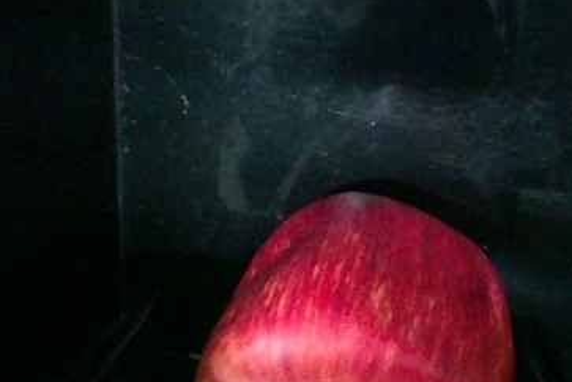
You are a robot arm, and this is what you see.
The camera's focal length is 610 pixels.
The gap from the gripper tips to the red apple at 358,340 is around 58 millimetres.
